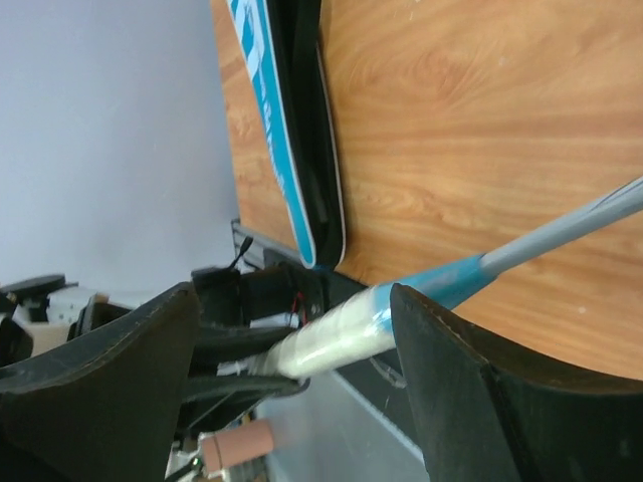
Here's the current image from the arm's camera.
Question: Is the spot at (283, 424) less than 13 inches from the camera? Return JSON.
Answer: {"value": false}

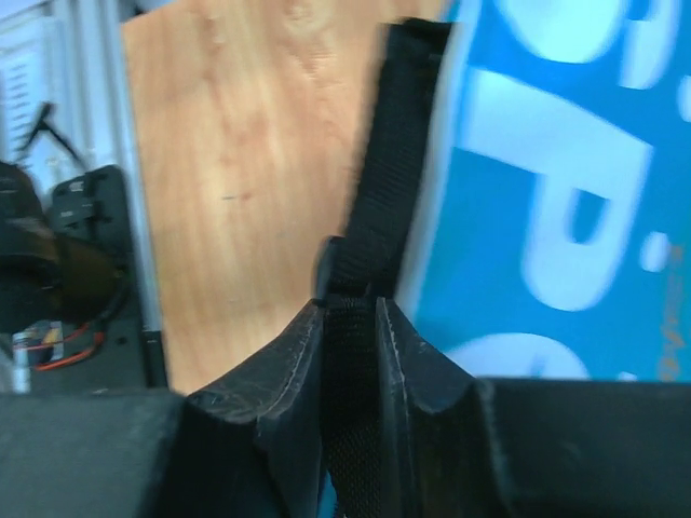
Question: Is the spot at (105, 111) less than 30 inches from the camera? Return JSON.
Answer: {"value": true}

